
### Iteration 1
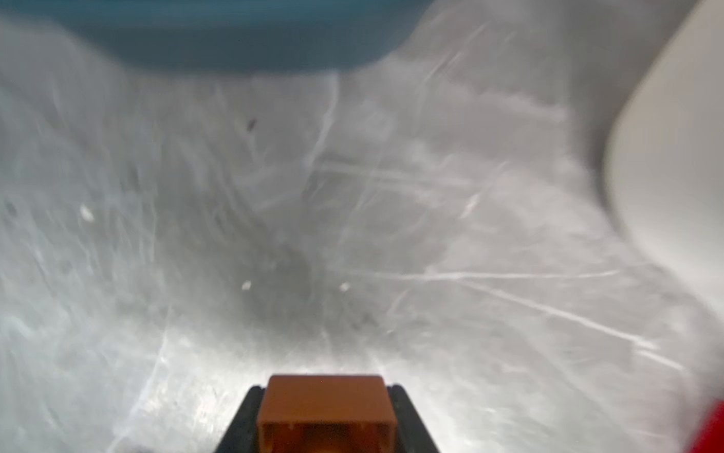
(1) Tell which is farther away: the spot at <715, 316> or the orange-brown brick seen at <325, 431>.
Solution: spot at <715, 316>
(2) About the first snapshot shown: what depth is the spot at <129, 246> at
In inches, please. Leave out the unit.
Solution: 5.2
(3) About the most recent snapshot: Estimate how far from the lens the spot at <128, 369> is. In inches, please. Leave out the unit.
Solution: 5.2

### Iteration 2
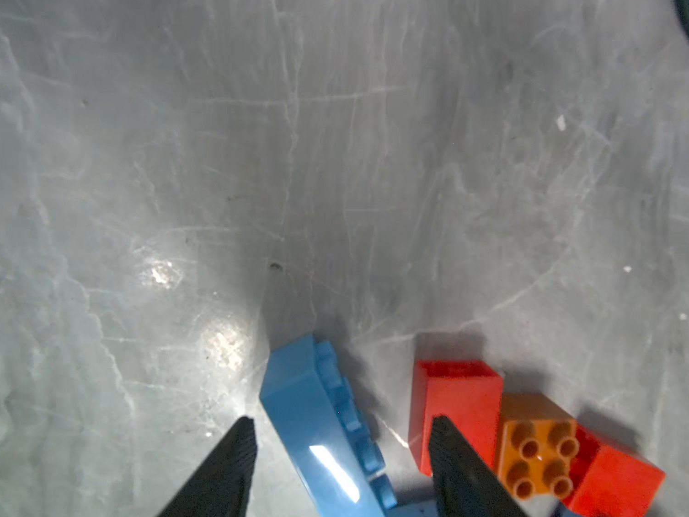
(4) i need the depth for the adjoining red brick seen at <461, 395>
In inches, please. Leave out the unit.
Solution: 4.7
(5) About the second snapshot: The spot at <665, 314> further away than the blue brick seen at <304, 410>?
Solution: Yes
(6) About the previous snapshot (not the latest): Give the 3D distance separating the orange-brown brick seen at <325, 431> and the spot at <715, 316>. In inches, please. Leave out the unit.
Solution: 6.9
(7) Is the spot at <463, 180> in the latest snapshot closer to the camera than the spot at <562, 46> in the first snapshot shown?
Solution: Yes
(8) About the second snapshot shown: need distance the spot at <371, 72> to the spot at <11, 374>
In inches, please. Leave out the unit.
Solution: 6.7
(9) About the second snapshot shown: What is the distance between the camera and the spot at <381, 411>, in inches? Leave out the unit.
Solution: 5.2
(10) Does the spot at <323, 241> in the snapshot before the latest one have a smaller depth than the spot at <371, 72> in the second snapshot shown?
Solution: No
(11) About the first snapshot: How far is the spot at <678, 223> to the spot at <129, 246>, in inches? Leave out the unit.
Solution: 7.7
